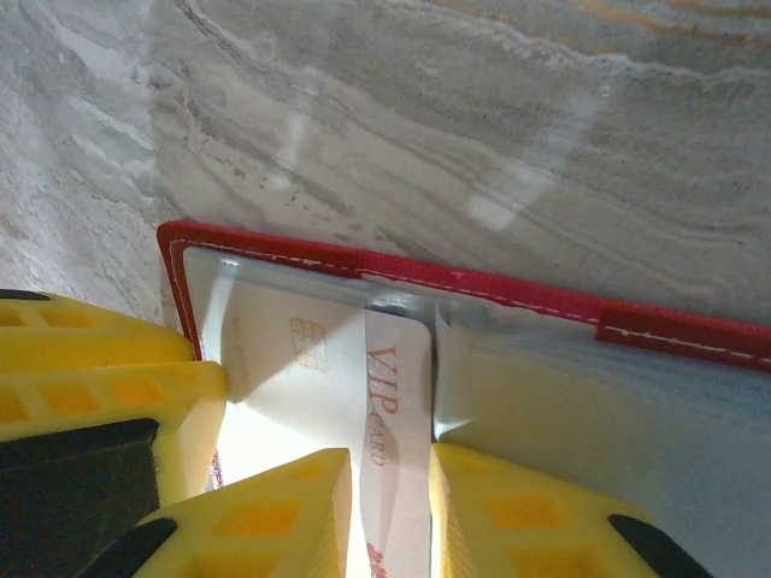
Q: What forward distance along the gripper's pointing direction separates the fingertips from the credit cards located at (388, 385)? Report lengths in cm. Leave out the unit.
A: 0.6
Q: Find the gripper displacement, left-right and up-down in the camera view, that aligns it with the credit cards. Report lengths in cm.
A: 0.1 left, 1.6 up
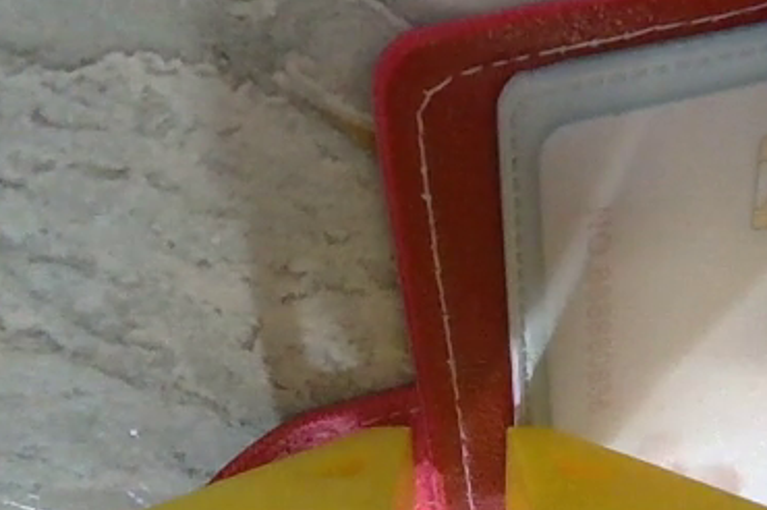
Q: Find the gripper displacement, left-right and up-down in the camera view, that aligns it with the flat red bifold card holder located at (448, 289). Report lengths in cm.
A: 0.1 left, 2.7 up
